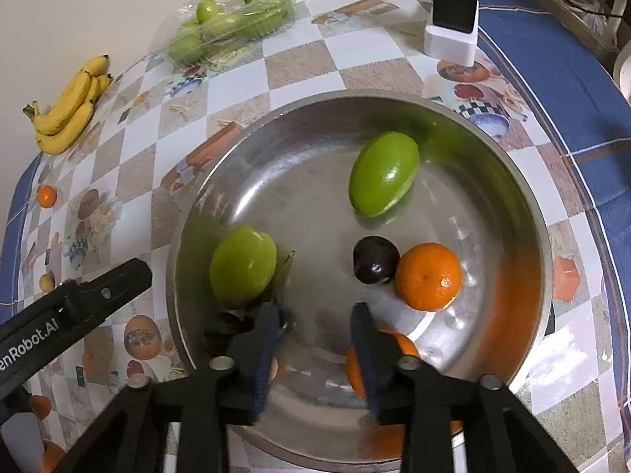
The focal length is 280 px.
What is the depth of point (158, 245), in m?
0.217
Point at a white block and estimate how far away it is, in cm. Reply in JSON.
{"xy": [448, 44], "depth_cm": 17.9}
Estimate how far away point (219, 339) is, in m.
0.154
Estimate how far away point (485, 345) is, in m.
0.133
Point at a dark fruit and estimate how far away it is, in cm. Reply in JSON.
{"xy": [221, 327], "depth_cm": 15.6}
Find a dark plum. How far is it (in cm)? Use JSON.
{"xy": [374, 266], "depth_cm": 14.7}
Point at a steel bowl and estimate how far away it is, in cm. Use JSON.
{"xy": [294, 181], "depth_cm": 19.5}
